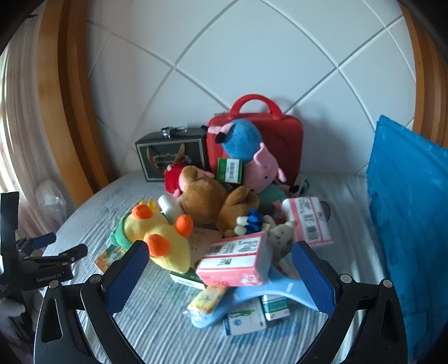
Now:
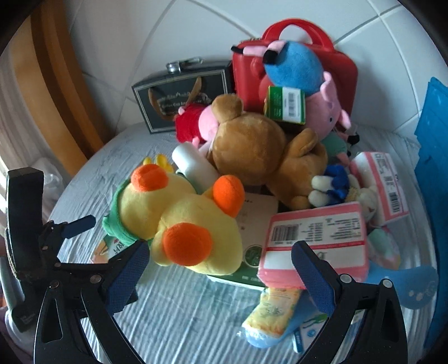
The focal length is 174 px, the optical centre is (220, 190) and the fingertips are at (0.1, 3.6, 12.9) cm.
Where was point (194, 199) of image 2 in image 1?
[165, 226]
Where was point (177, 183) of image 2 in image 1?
[158, 217]
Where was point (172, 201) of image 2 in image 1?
[153, 225]
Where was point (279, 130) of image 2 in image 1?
[220, 188]
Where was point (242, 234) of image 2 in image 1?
[192, 250]
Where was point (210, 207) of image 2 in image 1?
[172, 230]
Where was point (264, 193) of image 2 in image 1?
[213, 228]
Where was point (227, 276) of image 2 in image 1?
[181, 274]
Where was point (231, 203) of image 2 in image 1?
[184, 230]
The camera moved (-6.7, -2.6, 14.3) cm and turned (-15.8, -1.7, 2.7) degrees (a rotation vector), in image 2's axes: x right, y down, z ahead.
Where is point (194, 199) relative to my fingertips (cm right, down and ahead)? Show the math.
Same point in image 1: (165, 226)
Lens distortion: too large to triangulate
Estimated depth: about 17.1 cm
Right of the camera = (x - centre x) * depth / focal length = (194 - 220) * 17.1 / 174 = -2.6 cm
Down from the camera = (y - centre y) * depth / focal length = (199 - 190) * 17.1 / 174 = 0.9 cm
From the fingertips = (right, down, depth) - fingertips = (-2.6, 0.9, 17.1) - (0.1, 3.6, 12.9) = (-2.7, -2.7, 4.2) cm
Would closing now pinch that exact spot? no
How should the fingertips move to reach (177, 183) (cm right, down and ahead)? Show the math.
Same point in image 1: (158, 217)
Lens distortion: too large to triangulate
Estimated depth: about 19.2 cm
Right of the camera = (x - centre x) * depth / focal length = (177 - 220) * 19.2 / 174 = -4.7 cm
Down from the camera = (y - centre y) * depth / focal length = (183 - 190) * 19.2 / 174 = -0.8 cm
From the fingertips = (right, down, depth) - fingertips = (-4.7, -0.8, 19.2) - (0.1, 3.6, 12.9) = (-4.8, -4.4, 6.3) cm
Would closing now pinch that exact spot? no
